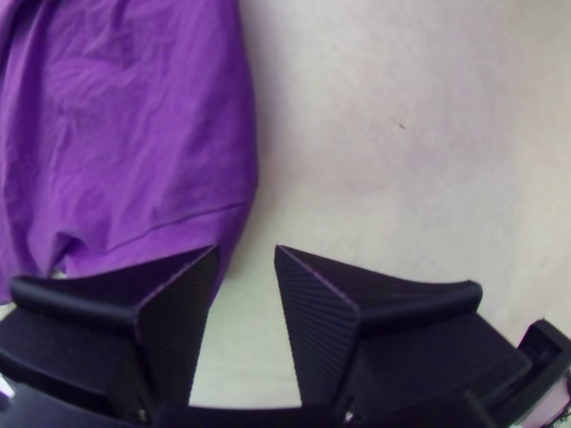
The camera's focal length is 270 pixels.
Query: How much distance separates the camera from the spot at (477, 221)?
Result: approx. 13.2 cm
Query: How far from the camera would you say the spot at (458, 113) is?
Result: approx. 11.4 cm
Query: Compute the depth of the spot at (77, 20) in camera coordinates.
Result: approx. 10.9 cm
